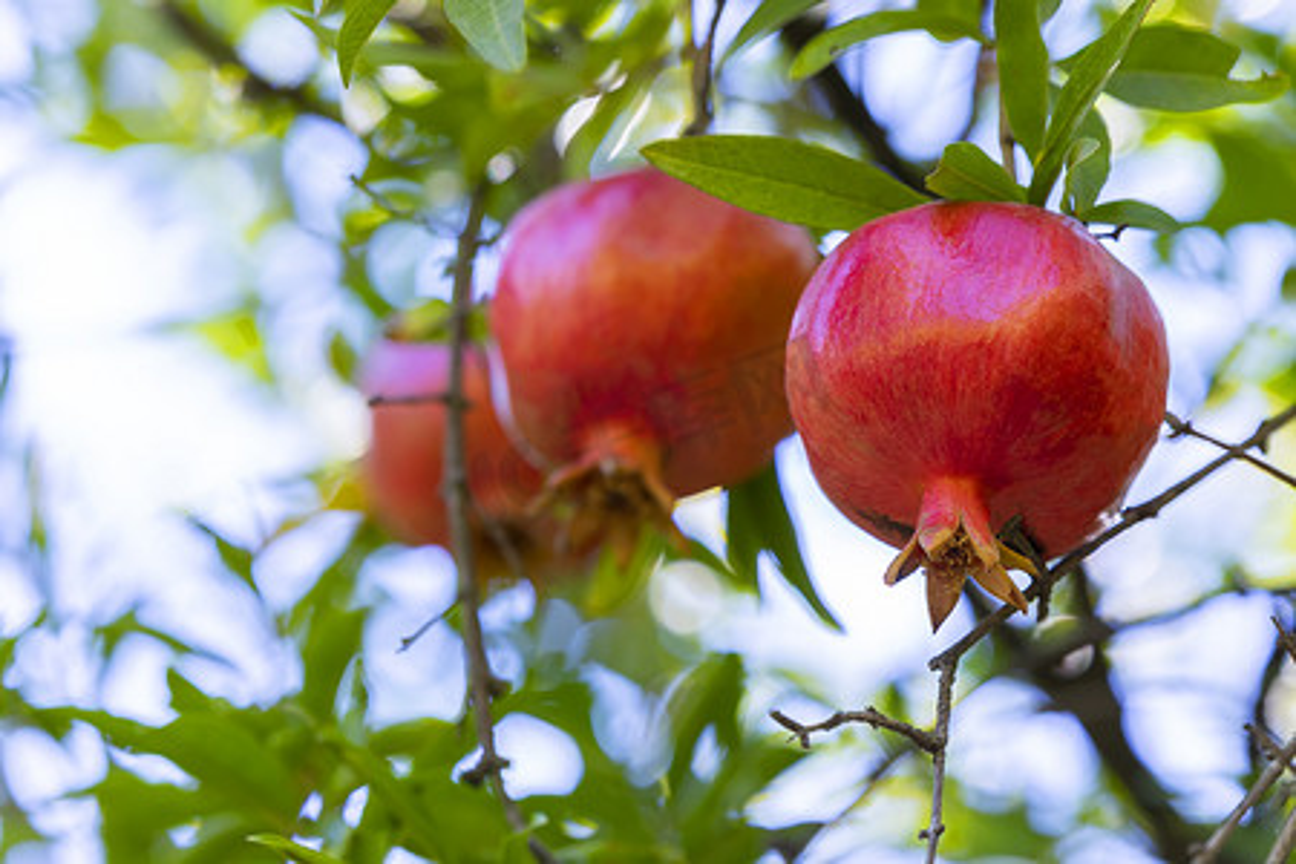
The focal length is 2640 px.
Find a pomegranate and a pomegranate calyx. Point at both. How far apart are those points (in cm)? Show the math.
Pomegranate: at (974, 387), depth ≈ 58.8 cm
Pomegranate calyx: at (612, 499), depth ≈ 76.0 cm
Difference across the image ≈ 8.8 cm
Depth difference = 76.0 - 58.8 = 17.2 cm
Total distance = sqrt(difference across the image^2 + depth difference^2) = sqrt(8.8^2 + 17.2^2) = 19.3 cm
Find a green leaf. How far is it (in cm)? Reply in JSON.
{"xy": [784, 180], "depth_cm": 63.9}
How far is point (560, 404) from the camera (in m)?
0.740
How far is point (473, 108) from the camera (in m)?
0.854
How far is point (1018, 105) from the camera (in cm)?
63.8
